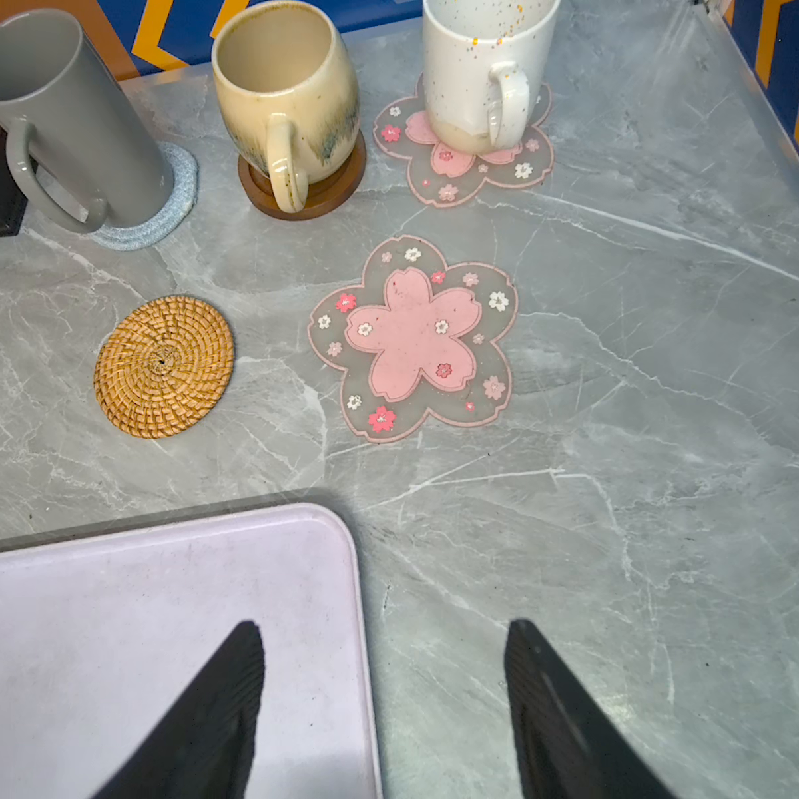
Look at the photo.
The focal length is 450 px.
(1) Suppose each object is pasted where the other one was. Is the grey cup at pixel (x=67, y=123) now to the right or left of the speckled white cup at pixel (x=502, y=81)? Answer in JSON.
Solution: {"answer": "right"}
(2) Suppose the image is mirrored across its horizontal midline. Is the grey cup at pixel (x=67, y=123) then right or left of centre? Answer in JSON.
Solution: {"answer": "left"}
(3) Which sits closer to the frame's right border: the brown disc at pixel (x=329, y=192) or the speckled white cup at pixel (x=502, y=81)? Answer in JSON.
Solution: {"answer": "the speckled white cup"}
